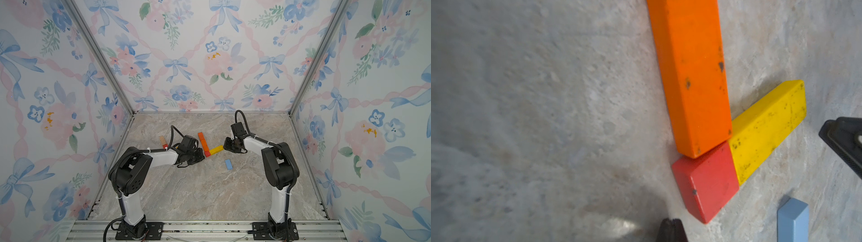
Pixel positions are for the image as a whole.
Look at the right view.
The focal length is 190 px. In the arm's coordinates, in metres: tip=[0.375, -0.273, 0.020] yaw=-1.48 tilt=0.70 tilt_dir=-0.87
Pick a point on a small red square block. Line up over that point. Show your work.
Small red square block: at (709, 179)
Where the gripper would land: (668, 221)
Gap right in the image ~ 0.014 m
Gap up in the image ~ 0.024 m
Image right, in the arm's axes = (cos(yaw), sin(yaw)) = (cos(-1.48), sin(-1.48)) = (0.091, -0.996)
Image up, in the arm's axes = (-sin(yaw), cos(yaw)) = (0.996, 0.091)
Move = gap right * image right + gap up * image up = 0.014 * (0.091, -0.996) + 0.024 * (0.996, 0.091) = (0.025, -0.012) m
Target = tip + move = (0.375, -0.273) + (0.025, -0.012) = (0.400, -0.285) m
Distance to move = sqrt(0.025**2 + (-0.012)**2) = 0.028 m
Lined up before the move (within 0.02 m)? 0.028 >= 0.02, so no
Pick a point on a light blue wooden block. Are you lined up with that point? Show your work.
Light blue wooden block: at (792, 239)
Where the gripper would land: (668, 221)
Gap right in the image ~ 0.123 m
Gap up in the image ~ -0.054 m
Image right, in the arm's axes = (cos(yaw), sin(yaw)) = (cos(-1.48), sin(-1.48)) = (0.091, -0.996)
Image up, in the arm's axes = (-sin(yaw), cos(yaw)) = (0.996, 0.091)
Move = gap right * image right + gap up * image up = 0.123 * (0.091, -0.996) + (-0.054) * (0.996, 0.091) = (-0.043, -0.127) m
Target = tip + move = (0.375, -0.273) + (-0.043, -0.127) = (0.332, -0.400) m
Distance to move = sqrt((-0.043)**2 + (-0.127)**2) = 0.134 m
Lined up (within 0.02 m)? 0.134 >= 0.02, so no
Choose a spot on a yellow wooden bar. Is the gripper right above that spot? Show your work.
Yellow wooden bar: at (767, 125)
Where the gripper would land: (668, 221)
Gap right in the image ~ 0.064 m
Gap up in the image ~ 0.045 m
Image right, in the arm's axes = (cos(yaw), sin(yaw)) = (cos(-1.48), sin(-1.48)) = (0.091, -0.996)
Image up, in the arm's axes = (-sin(yaw), cos(yaw)) = (0.996, 0.091)
Move = gap right * image right + gap up * image up = 0.064 * (0.091, -0.996) + 0.045 * (0.996, 0.091) = (0.051, -0.060) m
Target = tip + move = (0.375, -0.273) + (0.051, -0.060) = (0.426, -0.333) m
Distance to move = sqrt(0.051**2 + (-0.060)**2) = 0.079 m
Lined up (within 0.02 m)? 0.079 >= 0.02, so no
